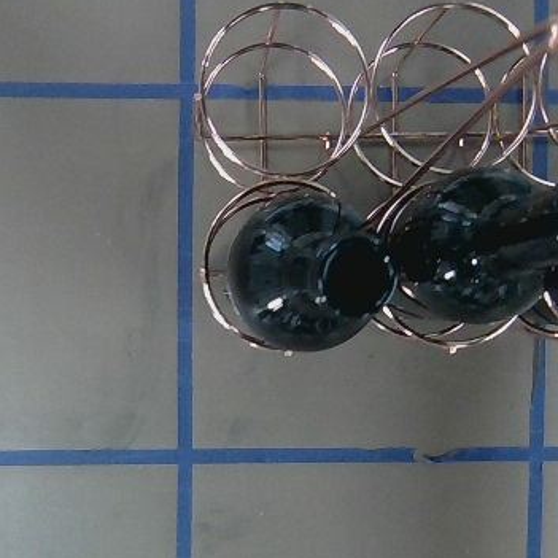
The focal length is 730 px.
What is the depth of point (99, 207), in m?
0.482
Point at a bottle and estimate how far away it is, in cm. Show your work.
Pixel: (479, 240)
Endpoints: (508, 317), (515, 174)
Size in pixels = sqrt((515 - 508)**2 + (317 - 174)**2) = 143 px
Actual size ~ 6.3 cm
Depth = focal length * actual size / size in pixels = 730 * 6.3 / 143 = 32.2 cm
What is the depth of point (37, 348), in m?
0.483
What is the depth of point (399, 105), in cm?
48.6
